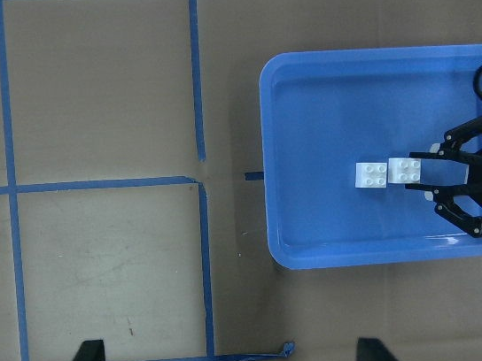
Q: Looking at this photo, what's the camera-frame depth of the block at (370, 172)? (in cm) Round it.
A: 52 cm or so.
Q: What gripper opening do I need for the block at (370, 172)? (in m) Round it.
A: 0.04 m or so.
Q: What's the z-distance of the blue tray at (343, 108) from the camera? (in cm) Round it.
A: Close to 53 cm.
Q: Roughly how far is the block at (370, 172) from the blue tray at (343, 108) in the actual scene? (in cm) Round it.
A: I'd say 9 cm.
